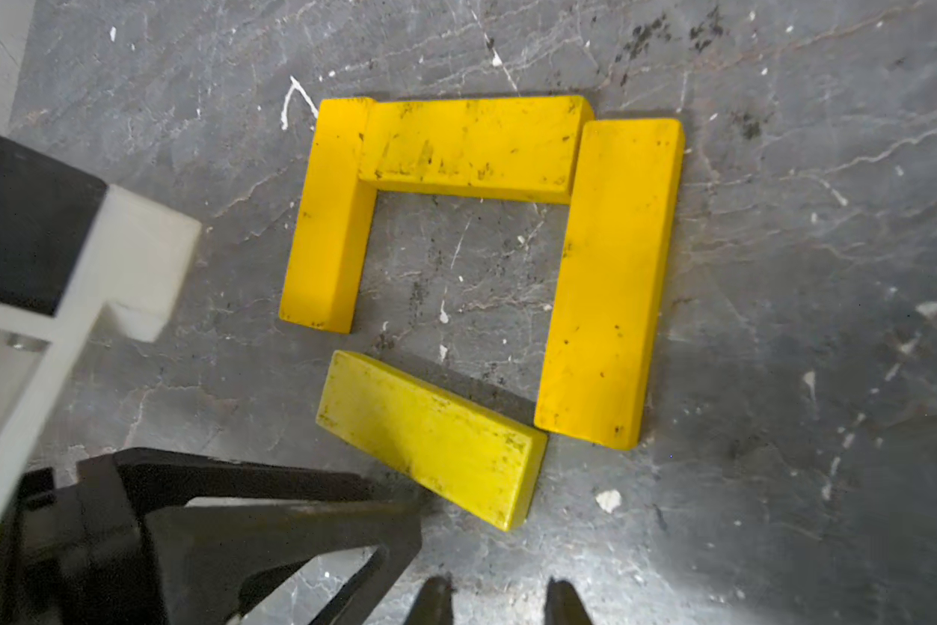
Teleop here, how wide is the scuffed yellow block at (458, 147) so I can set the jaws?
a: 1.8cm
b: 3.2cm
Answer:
b
